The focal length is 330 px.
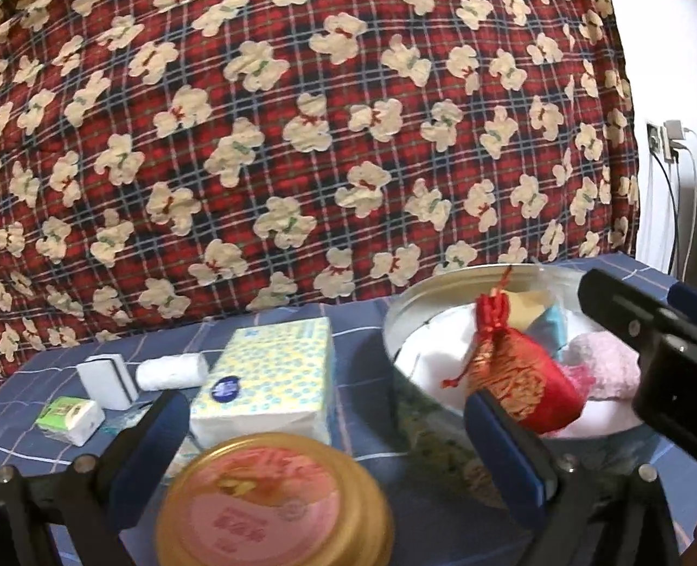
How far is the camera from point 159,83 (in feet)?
1.013

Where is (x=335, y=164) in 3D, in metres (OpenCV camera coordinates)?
(-0.015, -0.150, 0.400)

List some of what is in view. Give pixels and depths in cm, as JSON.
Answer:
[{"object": "white box", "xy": [108, 380], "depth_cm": 25.4}, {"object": "small green pack", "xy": [70, 416], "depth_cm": 20.9}, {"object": "dotted tissue pack", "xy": [270, 378], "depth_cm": 21.5}, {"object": "red plaid bear quilt", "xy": [281, 117], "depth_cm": 36.2}, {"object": "white roll", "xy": [173, 372], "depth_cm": 29.0}]

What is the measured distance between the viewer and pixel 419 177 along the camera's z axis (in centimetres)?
43.4

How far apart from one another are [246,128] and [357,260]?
0.230 m

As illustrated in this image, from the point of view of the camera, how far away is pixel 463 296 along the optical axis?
0.356 meters

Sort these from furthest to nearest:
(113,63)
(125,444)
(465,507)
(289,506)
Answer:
(113,63) > (465,507) > (289,506) > (125,444)

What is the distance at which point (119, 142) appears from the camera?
0.323m

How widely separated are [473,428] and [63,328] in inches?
24.30

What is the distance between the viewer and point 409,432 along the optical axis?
19.3 cm

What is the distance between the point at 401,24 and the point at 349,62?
0.103 m

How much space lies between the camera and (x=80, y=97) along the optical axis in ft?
0.935

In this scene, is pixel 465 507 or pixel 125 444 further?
pixel 465 507

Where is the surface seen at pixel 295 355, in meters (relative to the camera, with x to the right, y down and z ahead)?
(-0.039, 0.054, 0.239)

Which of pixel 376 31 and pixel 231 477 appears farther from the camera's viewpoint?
pixel 376 31

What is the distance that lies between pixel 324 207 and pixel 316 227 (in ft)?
0.092

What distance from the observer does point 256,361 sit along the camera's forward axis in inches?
9.32

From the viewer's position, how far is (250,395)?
7.85 inches
